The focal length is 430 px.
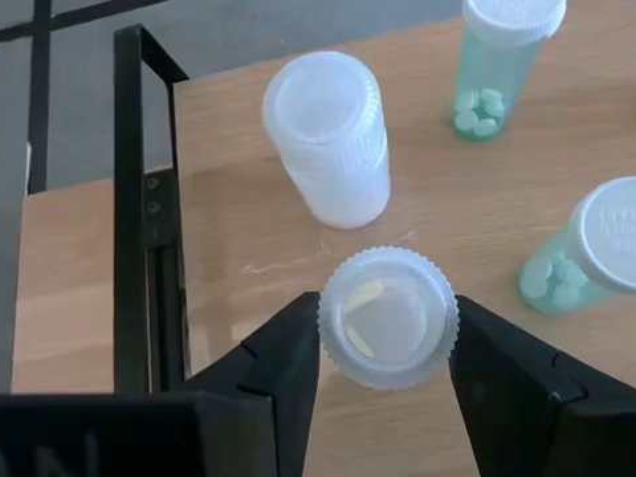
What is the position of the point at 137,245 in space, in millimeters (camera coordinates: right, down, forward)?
(-57, 2, 140)

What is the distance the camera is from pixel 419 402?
0.142 metres

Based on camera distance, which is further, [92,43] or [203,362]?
[92,43]

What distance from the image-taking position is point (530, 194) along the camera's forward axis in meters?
0.154

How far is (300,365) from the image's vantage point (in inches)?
2.90

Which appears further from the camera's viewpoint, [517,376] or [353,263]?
[353,263]

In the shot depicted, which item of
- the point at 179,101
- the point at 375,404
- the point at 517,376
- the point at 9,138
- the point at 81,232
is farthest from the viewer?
the point at 9,138

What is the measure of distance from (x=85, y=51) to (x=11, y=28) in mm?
347

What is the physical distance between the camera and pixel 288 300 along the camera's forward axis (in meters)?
0.161

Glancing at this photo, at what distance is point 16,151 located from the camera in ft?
4.923

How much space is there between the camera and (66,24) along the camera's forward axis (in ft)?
5.326

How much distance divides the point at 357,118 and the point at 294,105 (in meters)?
0.017

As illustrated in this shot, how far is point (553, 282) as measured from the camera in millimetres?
131

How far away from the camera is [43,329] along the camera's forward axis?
0.340m

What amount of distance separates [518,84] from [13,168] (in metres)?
1.726

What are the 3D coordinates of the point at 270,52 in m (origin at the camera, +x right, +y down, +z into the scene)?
(-0.147, -0.592, 1.380)

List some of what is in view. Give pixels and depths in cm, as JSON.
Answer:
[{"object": "white ribbed cap", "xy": [387, 318], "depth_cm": 9.4}, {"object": "white bottle", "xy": [323, 133], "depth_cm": 10.9}]

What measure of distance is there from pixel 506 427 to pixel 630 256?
0.049 meters
